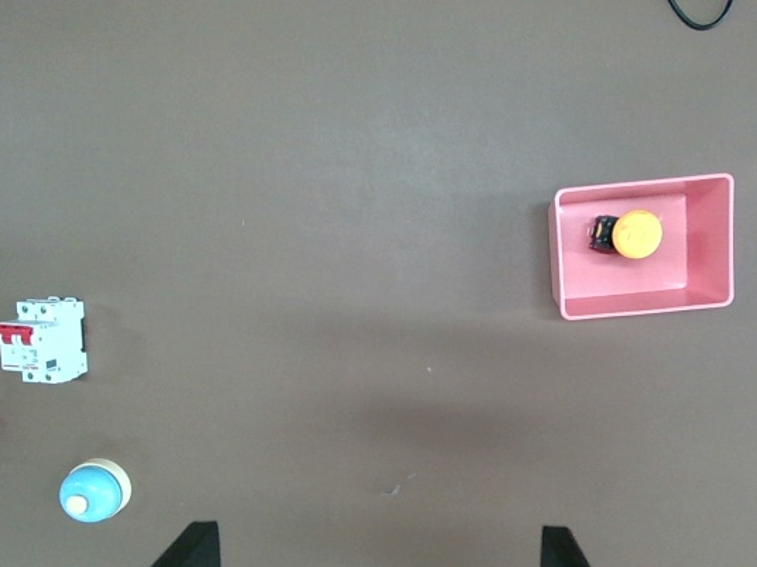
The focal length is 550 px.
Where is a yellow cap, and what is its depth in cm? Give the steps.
Pixel: (636, 232)
Endpoints: (612, 234), (661, 234)
Size in pixels = 661 - 612 = 49 px
Real size ≈ 3.9 cm
Distance = focal length · real size / size in pixels = 550 · 3.9 / 49 = 43.8 cm
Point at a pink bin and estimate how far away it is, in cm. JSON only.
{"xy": [687, 275], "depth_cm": 51.8}
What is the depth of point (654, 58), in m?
0.486
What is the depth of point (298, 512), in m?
0.578
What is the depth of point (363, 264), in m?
0.528
